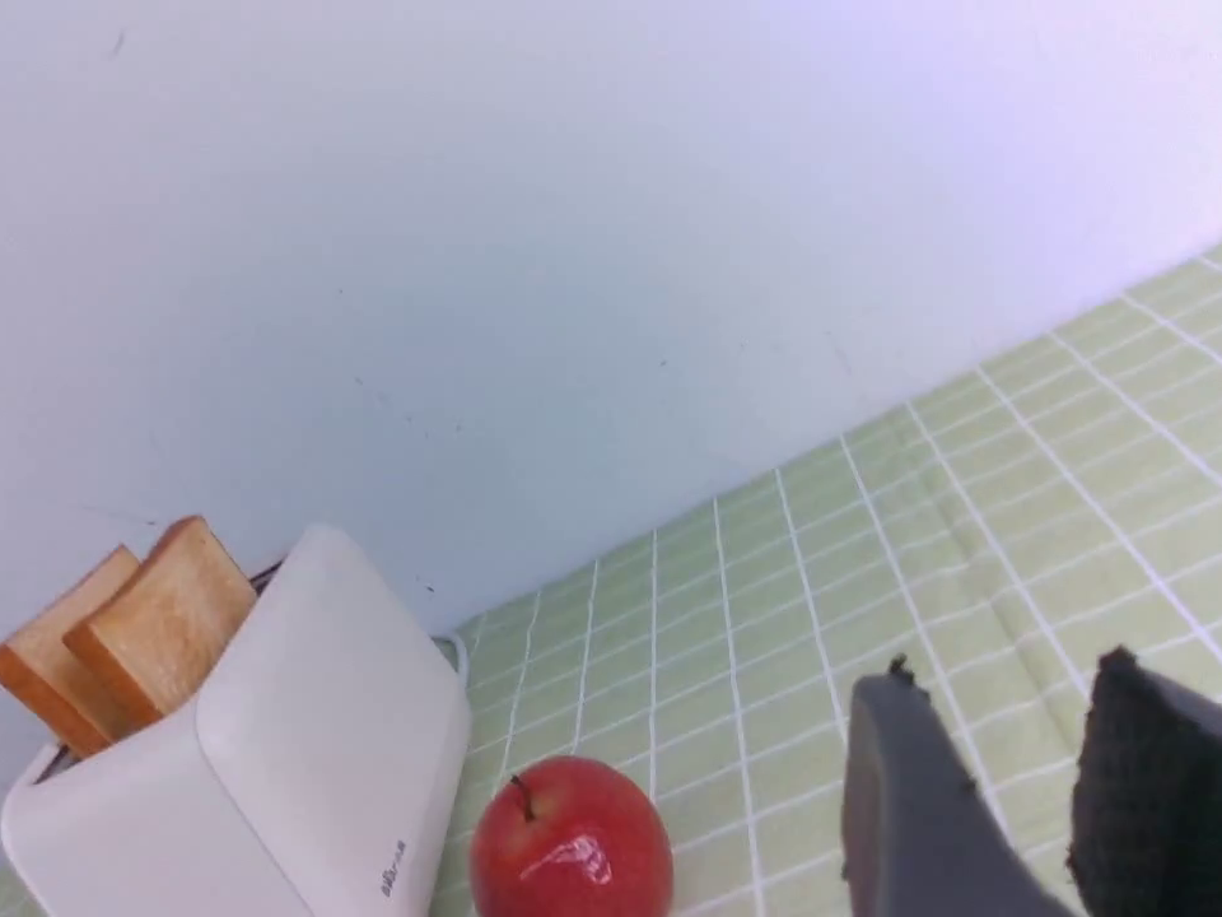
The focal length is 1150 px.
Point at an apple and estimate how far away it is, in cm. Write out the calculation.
Position in the image: (568, 848)
Edge pixels: (474, 836), (666, 836)
Apparent size = 666 - 474 = 192 px
Real size ≈ 7.6 cm
Depth = focal length · real size / apparent size = 1150 · 7.6 / 192 = 45.5 cm
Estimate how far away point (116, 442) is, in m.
0.81
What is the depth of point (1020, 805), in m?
0.42
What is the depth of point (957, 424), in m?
0.71
